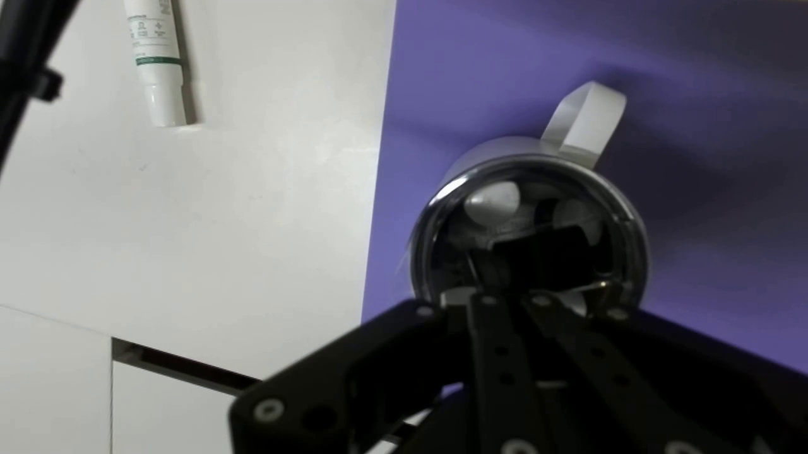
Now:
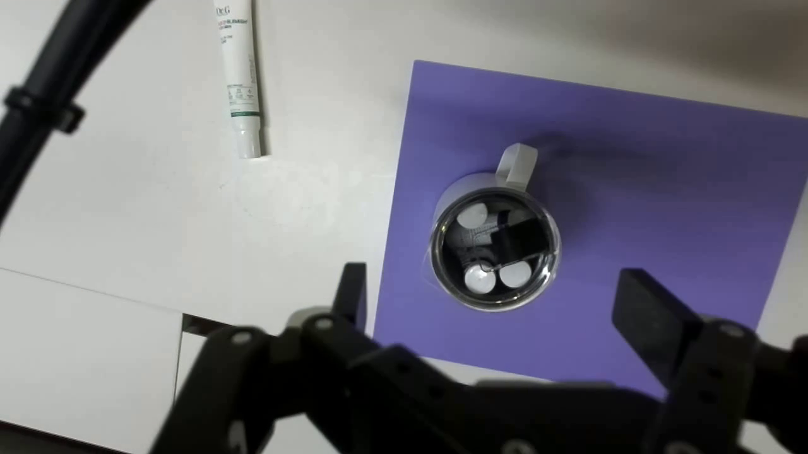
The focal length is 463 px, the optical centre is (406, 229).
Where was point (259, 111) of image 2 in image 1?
[179, 57]
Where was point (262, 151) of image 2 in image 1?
[190, 117]
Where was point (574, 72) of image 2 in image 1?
out of view
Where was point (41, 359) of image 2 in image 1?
out of view
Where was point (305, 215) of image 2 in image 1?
[256, 208]
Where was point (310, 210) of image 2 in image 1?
[262, 200]
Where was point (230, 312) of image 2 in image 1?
[169, 341]
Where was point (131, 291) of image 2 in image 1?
[47, 307]
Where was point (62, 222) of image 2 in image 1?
out of view
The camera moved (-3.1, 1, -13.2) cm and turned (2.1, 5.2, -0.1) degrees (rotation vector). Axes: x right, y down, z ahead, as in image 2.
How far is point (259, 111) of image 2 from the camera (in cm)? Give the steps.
Match in image 1: (179, 57)
Lens distortion: small
Corrected for the turn = (179, 57) rotated by (-2.1, -5.2, 0.1) degrees = (128, 68)
Disparity in x = 128 - 259 = -131 px
Pixels from centre = 128 - 406 = -278 px
Depth = (focal length * move right - pixels from centre * move ahead) / disparity = (463 * (-3.1) - (-278) * (-13.2)) / (-131) = (-1435.3 - 3669.6) / (-131) = -5104.9 / (-131) = 39.0 cm
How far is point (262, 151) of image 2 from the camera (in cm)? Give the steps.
Match in image 1: (190, 117)
Lens distortion: small
Corrected for the turn = (190, 117) rotated by (-2.1, -5.2, 0.1) degrees = (139, 129)
Disparity in x = 139 - 262 = -123 px
Pixels from centre = 139 - 406 = -267 px
Depth = (focal length * move right - pixels from centre * move ahead) / disparity = (463 * (-3.1) - (-267) * (-13.2)) / (-123) = (-1435.3 - 3524.4) / (-123) = -4959.7 / (-123) = 40.3 cm
